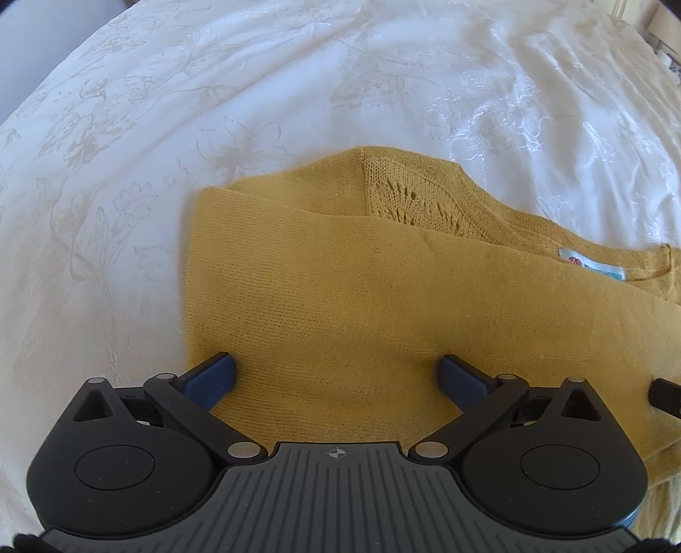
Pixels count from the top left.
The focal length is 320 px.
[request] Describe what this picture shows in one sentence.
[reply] A folded mustard-yellow knit garment lies on a shiny white floral bedspread, with a dark gripper with two fingers in the foreground.
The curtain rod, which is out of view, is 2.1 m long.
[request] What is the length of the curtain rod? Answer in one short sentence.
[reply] The curtain rod is 2.1 m long.
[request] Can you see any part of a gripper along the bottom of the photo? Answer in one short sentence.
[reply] Yes, part of a gripper is visible along the bottom.
[request] Tell me the distance from the camera to the white floral bedspread seen at column 170, row 106. I need it in mm. Digits only.
[reply] 199
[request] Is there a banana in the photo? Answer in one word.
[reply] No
